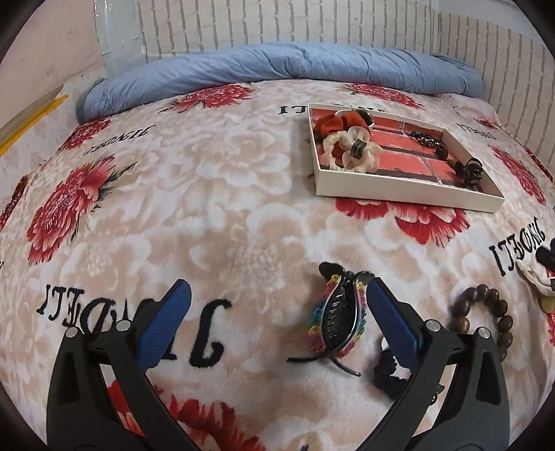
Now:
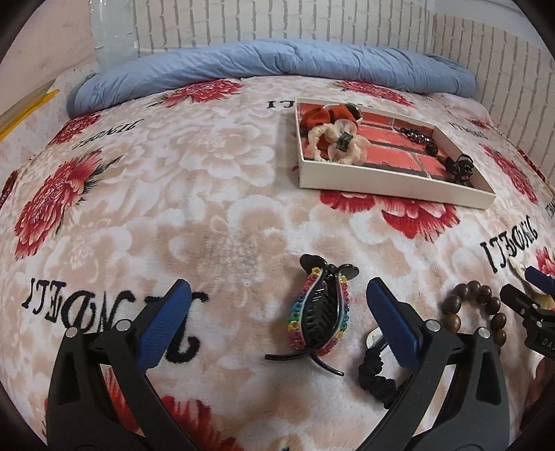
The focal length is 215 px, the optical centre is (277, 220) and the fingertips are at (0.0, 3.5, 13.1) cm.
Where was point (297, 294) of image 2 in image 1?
[318, 300]
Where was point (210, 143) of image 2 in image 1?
[225, 150]
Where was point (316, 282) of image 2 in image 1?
[335, 288]
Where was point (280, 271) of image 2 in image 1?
[300, 278]
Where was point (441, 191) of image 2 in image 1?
[451, 196]
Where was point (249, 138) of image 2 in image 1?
[264, 145]
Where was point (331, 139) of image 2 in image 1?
[345, 146]
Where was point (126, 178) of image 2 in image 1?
[142, 185]
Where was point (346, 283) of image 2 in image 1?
[363, 289]
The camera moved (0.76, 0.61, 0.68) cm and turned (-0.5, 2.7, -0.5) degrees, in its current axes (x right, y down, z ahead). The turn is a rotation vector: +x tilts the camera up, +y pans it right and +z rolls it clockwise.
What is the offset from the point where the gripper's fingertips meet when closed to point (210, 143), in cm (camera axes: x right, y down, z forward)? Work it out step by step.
Same point in image 1: (225, 150)
Lens distortion: small
Without the rotation = (225, 150) rotated by (0.5, -2.7, 0.5) degrees = (215, 147)
Parallax in x = 215 - 210 = 5 px, too small to triangulate
Estimated depth ≈ 29.5 cm
Right of the camera ≈ -10.0 cm
Down from the camera ≈ -11.5 cm
Offset = (right, down, depth) - fingertips = (-10.0, -11.5, 29.5) - (0.0, 3.5, 13.1) = (-10.0, -15.0, 16.4) cm
Between the fingers? no
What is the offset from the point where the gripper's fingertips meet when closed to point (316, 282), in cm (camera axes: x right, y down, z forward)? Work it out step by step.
Same point in image 1: (335, 288)
Lens distortion: small
Without the rotation = (335, 288) rotated by (0.5, -2.7, 0.5) degrees = (324, 286)
Parallax in x = 324 - 316 = 8 px, too small to triangulate
Estimated depth ≈ 14.1 cm
Right of the camera ≈ 2.7 cm
Down from the camera ≈ 4.2 cm
Offset = (right, down, depth) - fingertips = (2.7, 4.2, 14.1) - (0.0, 3.5, 13.1) = (2.7, 0.7, 1.0) cm
Between the fingers? maybe
